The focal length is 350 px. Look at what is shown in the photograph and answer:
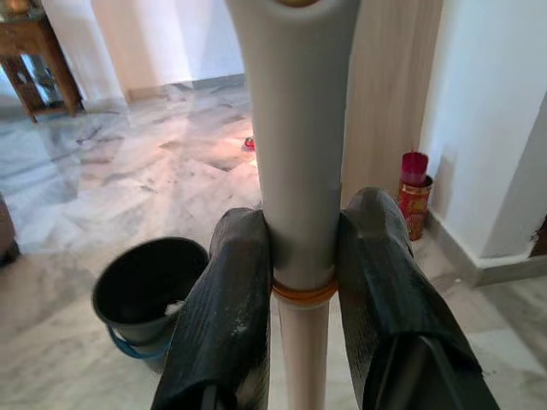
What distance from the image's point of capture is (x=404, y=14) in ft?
3.08

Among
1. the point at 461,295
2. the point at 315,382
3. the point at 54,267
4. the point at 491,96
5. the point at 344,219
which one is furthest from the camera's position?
the point at 54,267

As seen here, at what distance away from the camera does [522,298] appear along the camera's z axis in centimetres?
95.4

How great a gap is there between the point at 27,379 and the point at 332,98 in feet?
3.77

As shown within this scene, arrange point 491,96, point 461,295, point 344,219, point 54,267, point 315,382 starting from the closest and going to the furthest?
point 344,219 → point 315,382 → point 491,96 → point 461,295 → point 54,267

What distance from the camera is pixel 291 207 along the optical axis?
0.267 feet

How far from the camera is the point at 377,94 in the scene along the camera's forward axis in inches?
42.07

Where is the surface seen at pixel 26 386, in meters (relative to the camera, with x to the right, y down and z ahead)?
(-0.628, 0.463, 0.878)

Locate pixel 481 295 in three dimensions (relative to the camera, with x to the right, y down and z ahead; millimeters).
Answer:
(579, 260, 970)

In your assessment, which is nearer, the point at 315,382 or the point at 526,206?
the point at 315,382

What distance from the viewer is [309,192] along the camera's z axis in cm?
7.8

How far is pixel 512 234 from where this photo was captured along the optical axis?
35.41 inches

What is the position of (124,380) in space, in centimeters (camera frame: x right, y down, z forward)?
(-38.0, 44.6, 86.9)

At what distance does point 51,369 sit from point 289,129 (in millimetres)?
1120

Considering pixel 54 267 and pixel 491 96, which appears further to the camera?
pixel 54 267

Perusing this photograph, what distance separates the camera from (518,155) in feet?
2.56

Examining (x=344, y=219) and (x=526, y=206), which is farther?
(x=526, y=206)

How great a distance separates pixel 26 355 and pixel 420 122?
135.8 cm

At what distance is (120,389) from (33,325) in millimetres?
386

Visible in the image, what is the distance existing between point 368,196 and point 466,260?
1048 mm

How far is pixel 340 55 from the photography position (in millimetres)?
64

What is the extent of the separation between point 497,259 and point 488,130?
1.186 feet

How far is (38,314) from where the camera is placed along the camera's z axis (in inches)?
41.51
